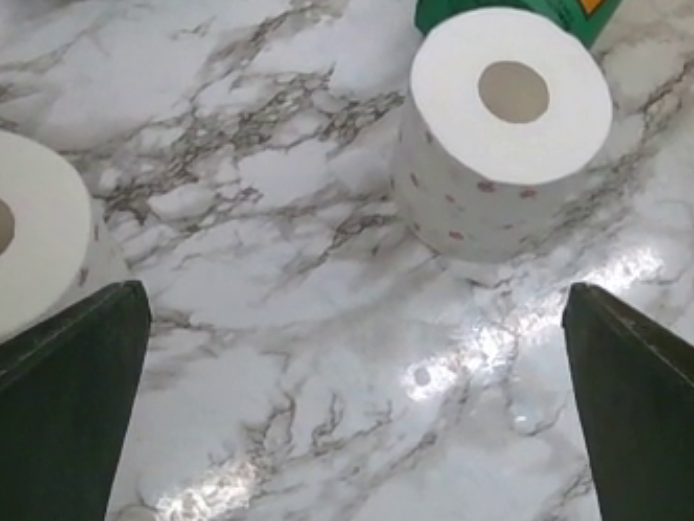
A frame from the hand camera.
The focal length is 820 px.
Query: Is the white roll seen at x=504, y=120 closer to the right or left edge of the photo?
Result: right
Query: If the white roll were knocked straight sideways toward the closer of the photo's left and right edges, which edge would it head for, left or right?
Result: right
